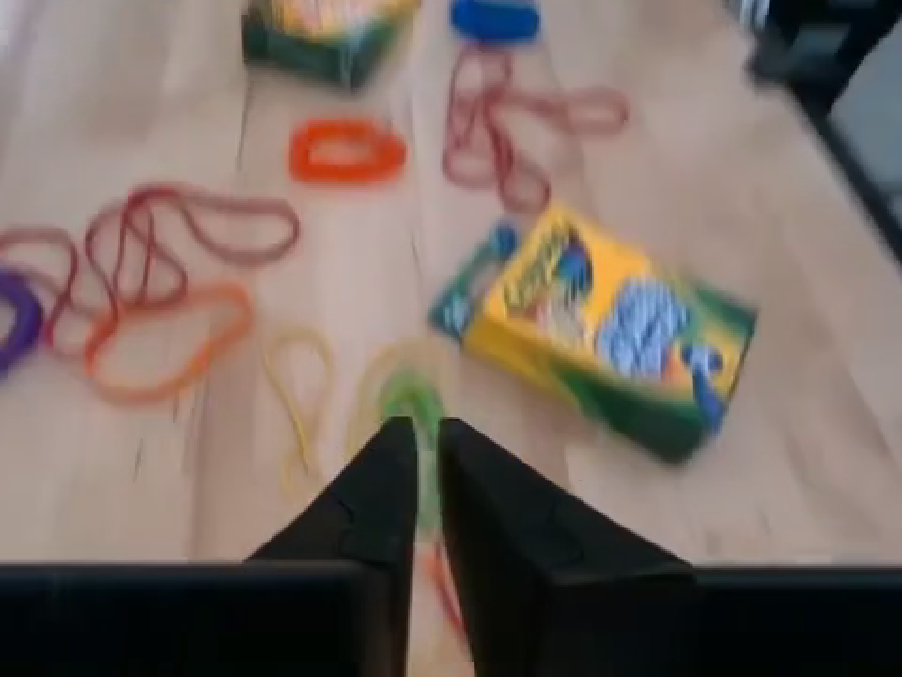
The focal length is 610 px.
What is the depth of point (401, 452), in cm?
8.9
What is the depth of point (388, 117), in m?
0.333
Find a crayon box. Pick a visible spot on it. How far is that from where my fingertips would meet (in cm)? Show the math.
Where the fingertips would meet: pixel (429, 450), depth: about 11.0 cm
Crayon box: pixel (613, 330), depth: about 23.9 cm
Forward = object depth - fingertip depth = 23.9 - 11.0 = 12.9 cm
Right of the fingertips: about 8.4 cm
Down from the fingertips: about -2.4 cm
Straight-line distance = sqrt(forward^2 + right^2 + down^2) = sqrt(12.9^2 + 8.4^2 + (-2.4)^2) = 15.6 cm
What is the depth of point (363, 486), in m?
0.077
